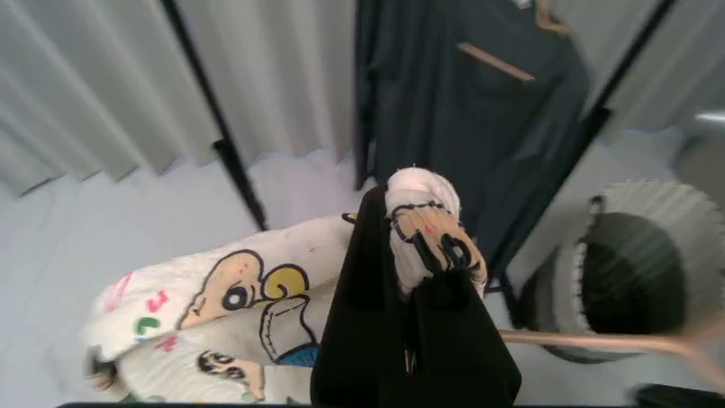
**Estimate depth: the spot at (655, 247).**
approx. 1071 millimeters

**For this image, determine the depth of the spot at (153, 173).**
approx. 1552 millimeters

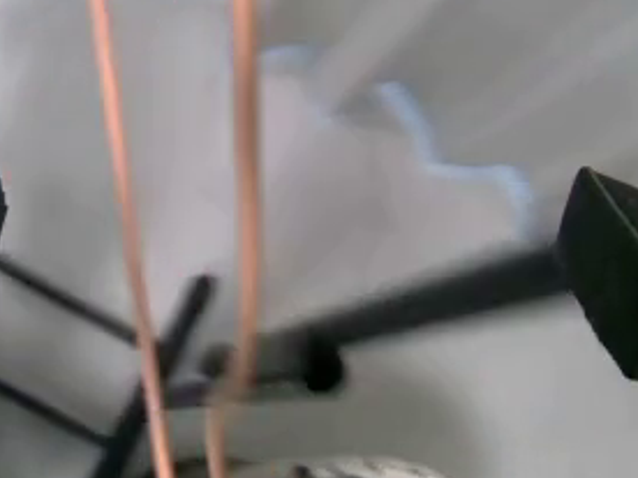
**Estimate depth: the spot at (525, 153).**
approx. 1262 millimeters

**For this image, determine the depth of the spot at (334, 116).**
approx. 1292 millimeters

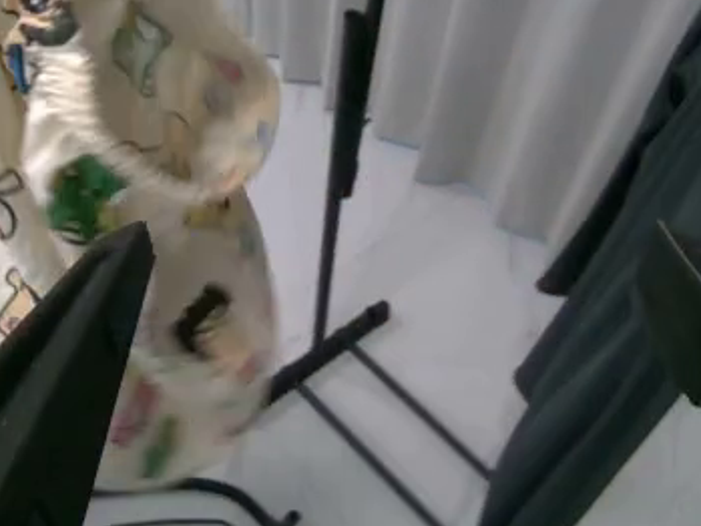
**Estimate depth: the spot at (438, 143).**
approx. 1612 millimeters

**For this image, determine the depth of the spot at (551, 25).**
approx. 1294 millimeters

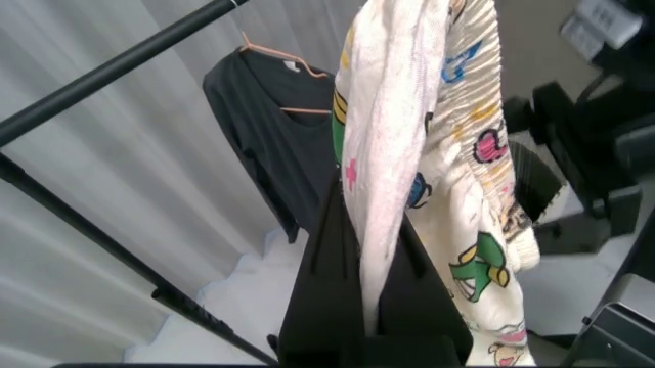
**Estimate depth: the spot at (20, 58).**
approx. 866 millimeters

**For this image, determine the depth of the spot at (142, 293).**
approx. 1336 millimeters

